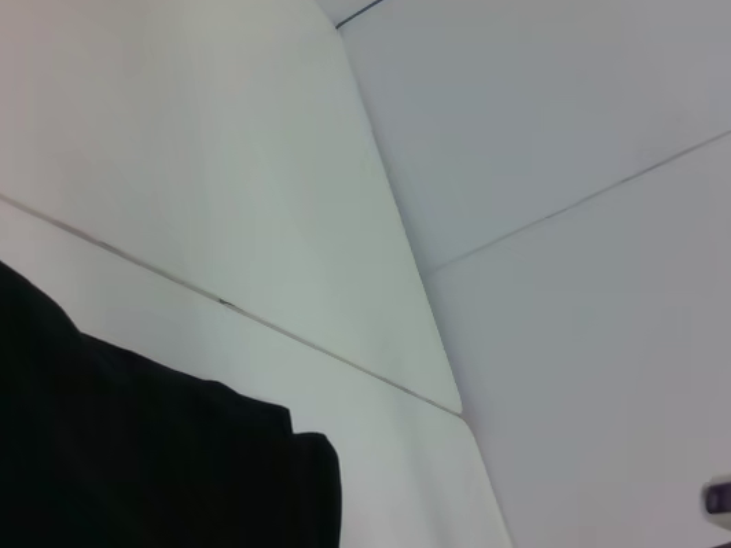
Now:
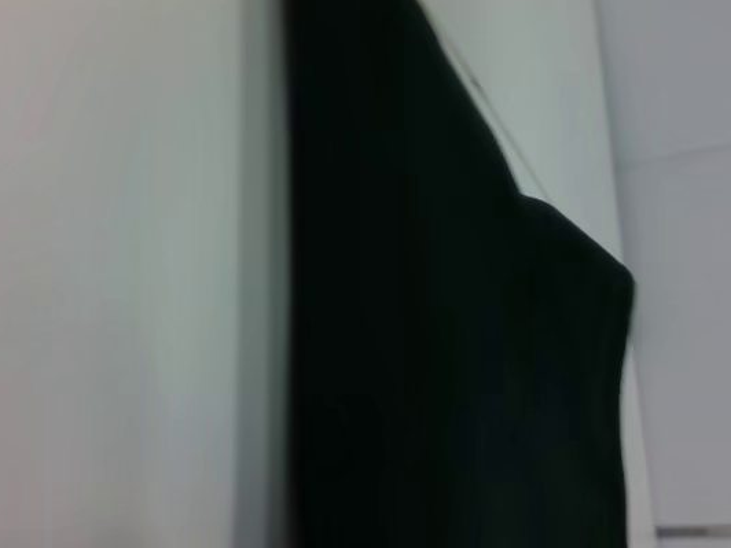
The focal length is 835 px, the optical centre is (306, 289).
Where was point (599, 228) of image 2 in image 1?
[415, 352]
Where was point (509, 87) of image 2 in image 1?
[274, 283]
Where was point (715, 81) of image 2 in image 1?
[488, 190]
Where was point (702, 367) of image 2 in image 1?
[541, 452]
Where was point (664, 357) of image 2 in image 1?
[507, 449]
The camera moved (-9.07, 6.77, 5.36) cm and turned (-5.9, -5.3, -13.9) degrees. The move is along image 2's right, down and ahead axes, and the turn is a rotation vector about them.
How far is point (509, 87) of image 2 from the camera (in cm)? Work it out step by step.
In image 1: (274, 283)
Lens distortion: small
Without the rotation = (274, 283) rotated by (5.9, 5.3, 13.9) degrees = (364, 199)
Parallax in x = 364 − 509 = -145 px
Pixels from centre = 364 − 306 = 58 px
Depth = (focal length × move right − pixels from centre × move ahead) ÷ parallax = (835 × (-9.07) − 58 × 5.36) ÷ (-145) = (-7573.45 − 310.88) ÷ (-145) = -7884.33 ÷ (-145) = 54.4 cm
